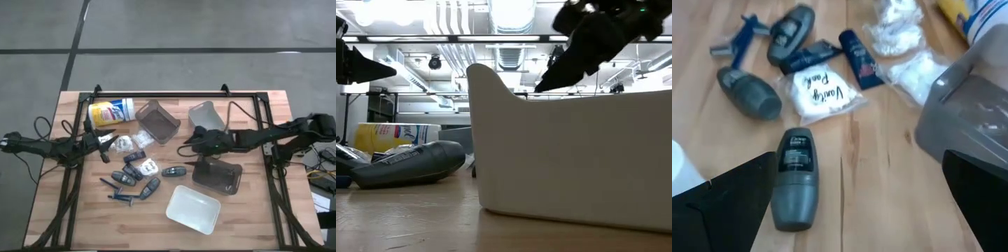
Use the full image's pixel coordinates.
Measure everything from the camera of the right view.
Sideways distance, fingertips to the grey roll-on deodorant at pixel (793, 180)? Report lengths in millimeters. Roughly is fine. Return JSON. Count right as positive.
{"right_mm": -55}

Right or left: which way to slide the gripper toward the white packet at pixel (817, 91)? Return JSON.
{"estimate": "left"}

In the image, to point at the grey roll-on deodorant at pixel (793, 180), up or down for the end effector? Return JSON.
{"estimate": "down"}

